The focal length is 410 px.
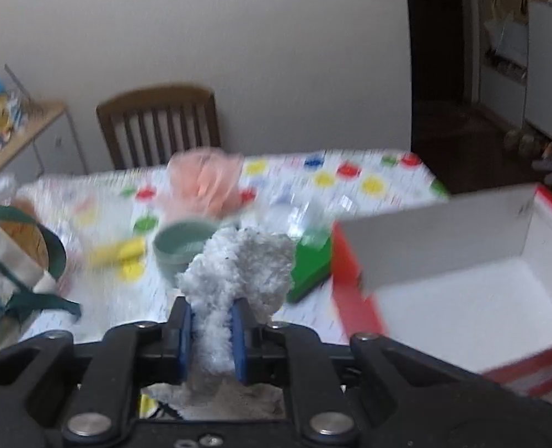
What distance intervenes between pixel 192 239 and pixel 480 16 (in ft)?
9.992

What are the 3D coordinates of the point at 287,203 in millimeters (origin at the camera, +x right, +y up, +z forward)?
(19, 32, 657)

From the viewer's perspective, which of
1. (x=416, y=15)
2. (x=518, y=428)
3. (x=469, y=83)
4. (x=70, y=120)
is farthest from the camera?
(x=469, y=83)

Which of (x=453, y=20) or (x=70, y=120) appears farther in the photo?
(x=453, y=20)

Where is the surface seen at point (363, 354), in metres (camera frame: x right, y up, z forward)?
(0.020, -0.029, 0.088)

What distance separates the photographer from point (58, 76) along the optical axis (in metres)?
1.273

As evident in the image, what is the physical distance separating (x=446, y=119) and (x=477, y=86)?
1.543 ft

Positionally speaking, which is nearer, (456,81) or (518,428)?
(518,428)

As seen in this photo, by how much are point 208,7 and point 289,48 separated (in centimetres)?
30.6

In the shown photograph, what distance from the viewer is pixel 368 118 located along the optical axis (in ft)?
4.817

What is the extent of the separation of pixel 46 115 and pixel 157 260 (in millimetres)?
1131

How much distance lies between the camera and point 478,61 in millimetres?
2730

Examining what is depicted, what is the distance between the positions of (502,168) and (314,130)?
1.410m

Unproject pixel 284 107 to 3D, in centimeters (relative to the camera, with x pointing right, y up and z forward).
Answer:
(3.6, 41.3, 142.4)

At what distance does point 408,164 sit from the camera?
72.9 cm

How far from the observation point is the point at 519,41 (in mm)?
2273

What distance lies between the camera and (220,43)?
4.200 ft

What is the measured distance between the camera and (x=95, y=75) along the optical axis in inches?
50.81

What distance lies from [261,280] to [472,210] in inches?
14.68

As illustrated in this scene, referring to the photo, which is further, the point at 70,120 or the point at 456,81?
the point at 456,81

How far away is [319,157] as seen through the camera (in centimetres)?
78.0

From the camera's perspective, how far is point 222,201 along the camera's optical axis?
0.619 meters

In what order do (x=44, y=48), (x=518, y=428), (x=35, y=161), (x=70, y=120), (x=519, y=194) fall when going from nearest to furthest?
(x=518, y=428) → (x=519, y=194) → (x=35, y=161) → (x=44, y=48) → (x=70, y=120)
